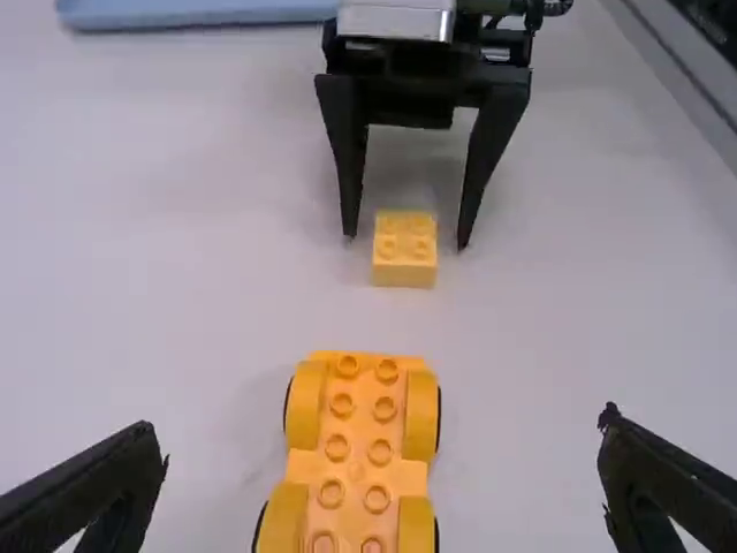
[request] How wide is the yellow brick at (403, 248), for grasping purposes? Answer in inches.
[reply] Close to 1.3 inches.
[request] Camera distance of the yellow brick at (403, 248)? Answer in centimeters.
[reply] Depth: 22.7 centimeters.
